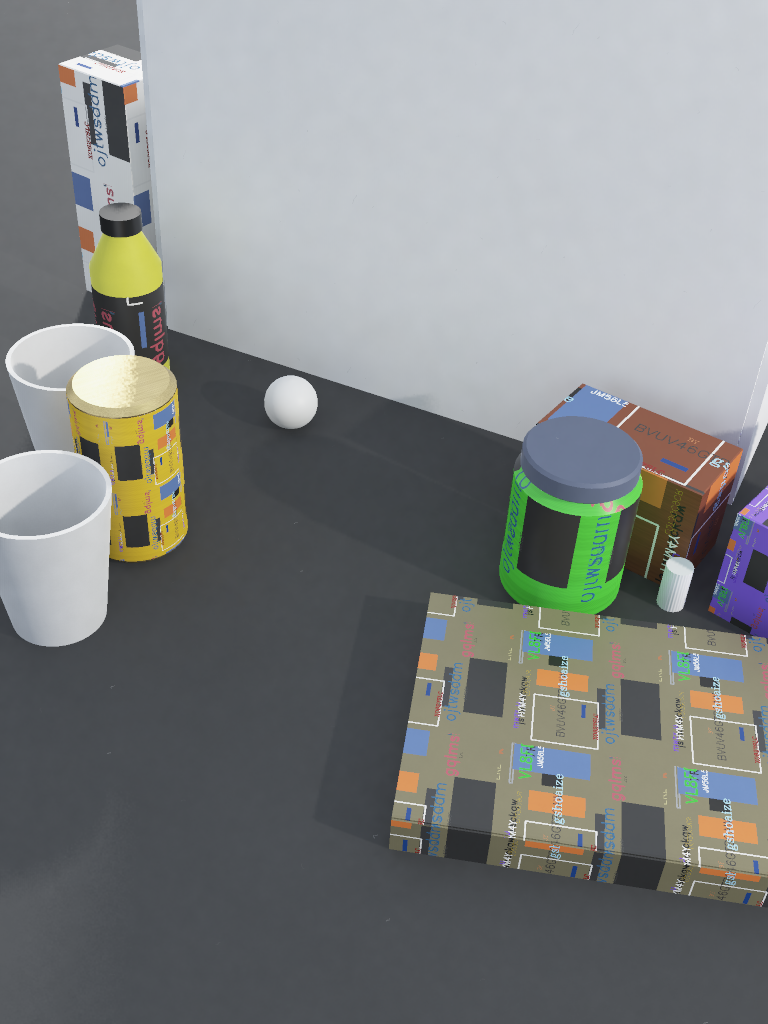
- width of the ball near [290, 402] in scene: 3.7 cm.
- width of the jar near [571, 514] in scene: 7.4 cm.
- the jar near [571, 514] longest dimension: 12.0 cm.
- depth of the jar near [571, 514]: 69.4 cm.
